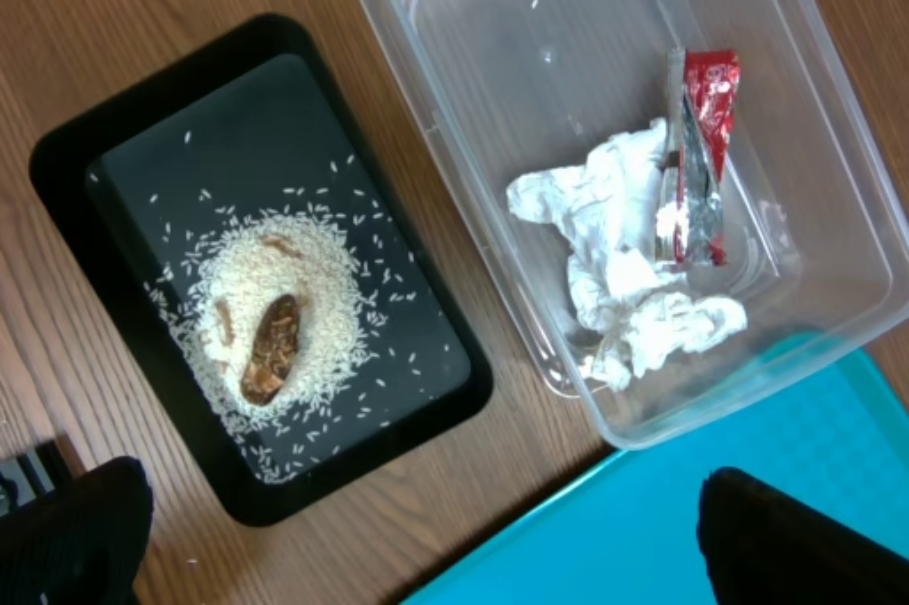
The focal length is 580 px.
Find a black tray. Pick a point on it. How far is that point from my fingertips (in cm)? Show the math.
Where the fingertips would meet: pixel (422, 491), depth ≈ 9.5 cm
Black tray: pixel (245, 96), depth ≈ 36.8 cm
Ahead = object depth - fingertip depth = 36.8 - 9.5 = 27.3 cm
Right of the fingertips ≈ -11.6 cm
Down from the fingertips ≈ -15.6 cm
Total distance = sqrt(ahead^2 + right^2 + down^2) = sqrt(27.3^2 + (-11.6)^2 + (-15.6)^2) = 33.5 cm
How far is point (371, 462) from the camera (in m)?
0.38
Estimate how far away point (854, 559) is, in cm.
6.4
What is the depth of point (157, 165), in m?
0.37
